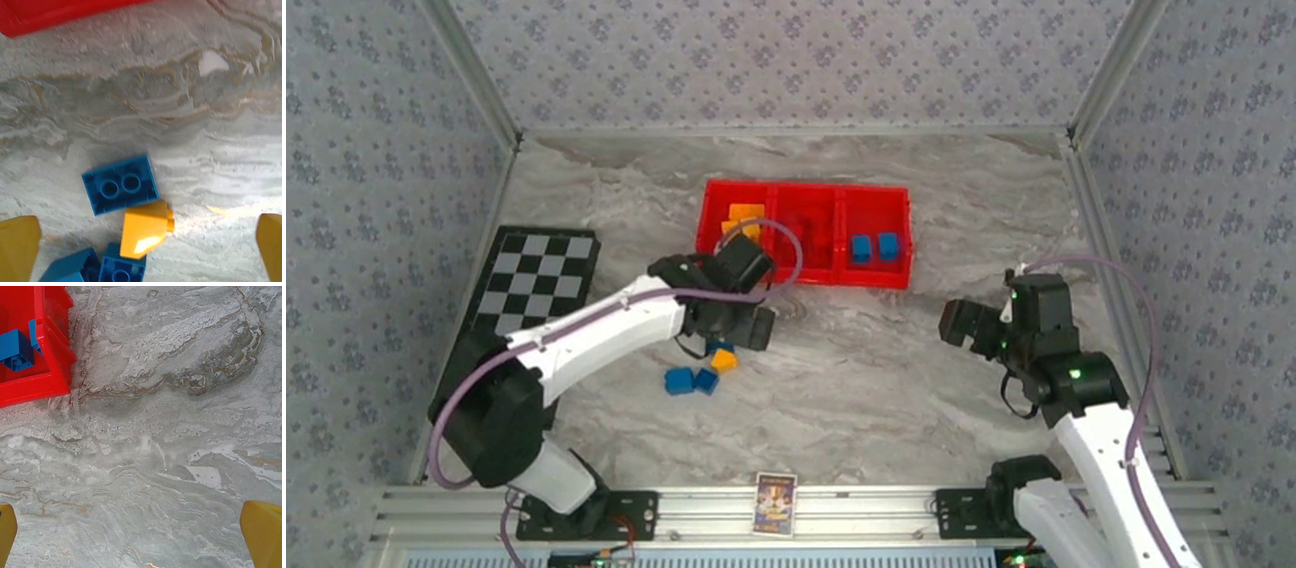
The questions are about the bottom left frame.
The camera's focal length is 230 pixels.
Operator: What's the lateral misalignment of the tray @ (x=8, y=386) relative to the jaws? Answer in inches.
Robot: left: 5.3
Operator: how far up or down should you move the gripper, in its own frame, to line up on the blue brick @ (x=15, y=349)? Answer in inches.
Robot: up: 1.5
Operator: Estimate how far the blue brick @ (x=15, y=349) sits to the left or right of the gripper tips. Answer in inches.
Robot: left: 5.4
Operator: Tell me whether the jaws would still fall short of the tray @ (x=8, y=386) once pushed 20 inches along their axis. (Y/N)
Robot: N
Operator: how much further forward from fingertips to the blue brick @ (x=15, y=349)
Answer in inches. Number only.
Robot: 9.1
